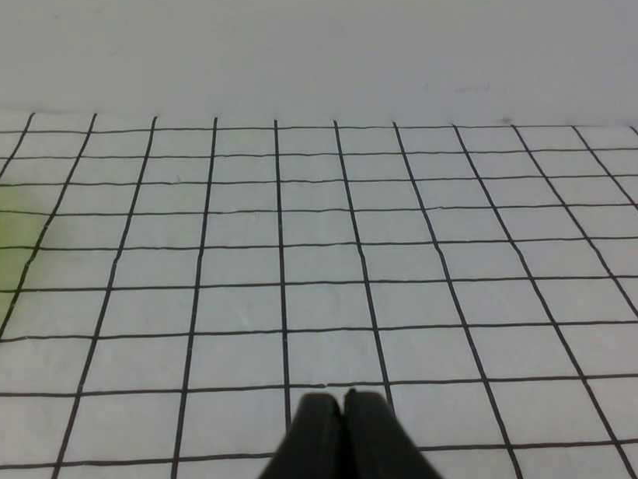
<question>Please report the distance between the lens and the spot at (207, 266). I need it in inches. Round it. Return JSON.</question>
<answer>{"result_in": 16}</answer>
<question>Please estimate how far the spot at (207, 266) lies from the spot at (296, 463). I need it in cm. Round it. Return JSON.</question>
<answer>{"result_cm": 33}</answer>
